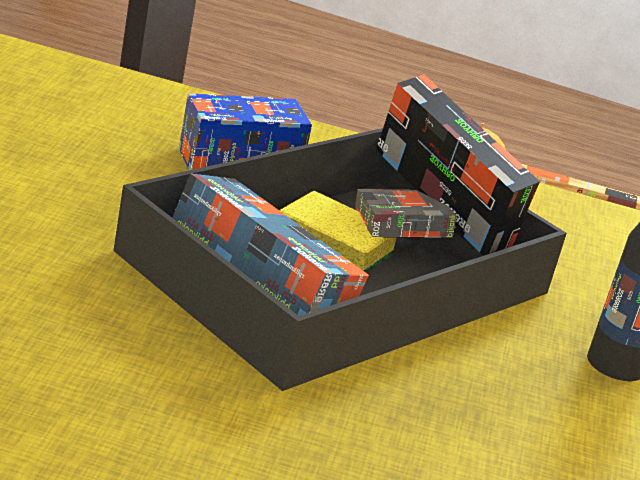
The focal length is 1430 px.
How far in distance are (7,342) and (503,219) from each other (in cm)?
51.3

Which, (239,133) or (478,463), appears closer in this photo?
(478,463)

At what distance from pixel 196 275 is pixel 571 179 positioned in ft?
6.101

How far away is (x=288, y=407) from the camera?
1.256m

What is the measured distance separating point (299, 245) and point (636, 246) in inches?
12.46

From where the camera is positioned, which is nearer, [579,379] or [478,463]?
[478,463]

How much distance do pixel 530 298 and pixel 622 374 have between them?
0.147 meters

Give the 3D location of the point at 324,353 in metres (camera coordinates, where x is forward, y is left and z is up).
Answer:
(1.291, -0.004, -0.102)

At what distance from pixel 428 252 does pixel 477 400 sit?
0.858 feet

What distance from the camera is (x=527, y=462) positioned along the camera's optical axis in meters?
1.255

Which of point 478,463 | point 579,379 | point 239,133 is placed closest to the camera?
point 478,463

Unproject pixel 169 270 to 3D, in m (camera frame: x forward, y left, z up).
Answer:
(1.363, 0.143, -0.029)

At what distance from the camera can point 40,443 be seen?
1147 mm

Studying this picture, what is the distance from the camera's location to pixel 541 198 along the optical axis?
67.96 inches

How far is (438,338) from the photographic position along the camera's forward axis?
4.606 feet

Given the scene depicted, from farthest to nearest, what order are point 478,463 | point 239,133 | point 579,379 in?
1. point 239,133
2. point 579,379
3. point 478,463

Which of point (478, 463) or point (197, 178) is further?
point (197, 178)

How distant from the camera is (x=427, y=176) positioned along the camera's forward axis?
1527 millimetres

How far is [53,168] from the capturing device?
155.0cm

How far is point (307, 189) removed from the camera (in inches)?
62.18

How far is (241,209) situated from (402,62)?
277.0 cm

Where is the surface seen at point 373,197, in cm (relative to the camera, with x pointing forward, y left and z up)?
(151.3, -5.6, 4.5)

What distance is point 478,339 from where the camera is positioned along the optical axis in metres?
1.417
